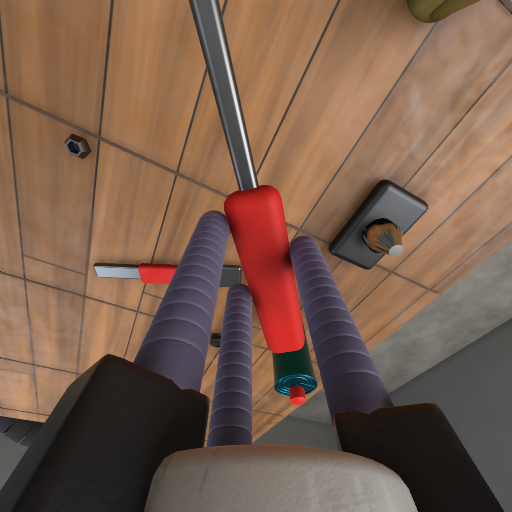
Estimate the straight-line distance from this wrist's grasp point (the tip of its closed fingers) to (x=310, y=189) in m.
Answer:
0.189

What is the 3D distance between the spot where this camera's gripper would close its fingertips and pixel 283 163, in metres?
0.178

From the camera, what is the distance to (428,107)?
0.803 feet

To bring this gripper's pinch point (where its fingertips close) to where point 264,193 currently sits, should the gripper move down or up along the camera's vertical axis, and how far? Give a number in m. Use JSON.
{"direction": "up", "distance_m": 0.027}

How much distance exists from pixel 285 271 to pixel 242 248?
0.029 m

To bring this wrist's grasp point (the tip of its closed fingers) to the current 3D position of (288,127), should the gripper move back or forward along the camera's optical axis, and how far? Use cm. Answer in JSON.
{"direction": "forward", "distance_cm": 11.3}

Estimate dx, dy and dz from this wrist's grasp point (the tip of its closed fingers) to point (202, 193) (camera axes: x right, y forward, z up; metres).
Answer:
(-0.068, 0.153, 0.080)

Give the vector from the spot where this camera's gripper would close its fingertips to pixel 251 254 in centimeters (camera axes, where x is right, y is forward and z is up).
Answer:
(0.0, -2.0, -0.2)

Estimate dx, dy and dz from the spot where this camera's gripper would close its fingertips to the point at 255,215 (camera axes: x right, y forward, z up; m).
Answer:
(0.002, -0.032, 0.017)

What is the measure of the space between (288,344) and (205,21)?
0.175 m

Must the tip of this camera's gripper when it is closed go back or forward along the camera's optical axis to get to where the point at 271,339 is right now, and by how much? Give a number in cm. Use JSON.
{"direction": "forward", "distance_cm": 2.2}

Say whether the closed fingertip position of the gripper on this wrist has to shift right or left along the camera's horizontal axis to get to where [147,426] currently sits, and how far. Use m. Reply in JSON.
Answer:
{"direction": "left", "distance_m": 0.016}

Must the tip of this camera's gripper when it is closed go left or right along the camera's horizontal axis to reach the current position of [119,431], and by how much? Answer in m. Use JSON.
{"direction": "left", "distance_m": 0.019}

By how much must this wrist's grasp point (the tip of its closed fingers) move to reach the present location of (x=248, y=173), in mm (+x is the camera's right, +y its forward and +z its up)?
(-1, -35, 36)

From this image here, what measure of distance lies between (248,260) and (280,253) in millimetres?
18

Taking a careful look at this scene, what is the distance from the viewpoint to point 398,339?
176.3 cm

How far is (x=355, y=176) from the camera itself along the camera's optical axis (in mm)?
285

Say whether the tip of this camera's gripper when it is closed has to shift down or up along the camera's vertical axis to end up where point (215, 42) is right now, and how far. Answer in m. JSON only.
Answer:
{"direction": "up", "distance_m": 0.074}

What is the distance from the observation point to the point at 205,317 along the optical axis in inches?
2.51

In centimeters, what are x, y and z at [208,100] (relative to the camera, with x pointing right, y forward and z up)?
(-5.1, 23.9, 16.6)
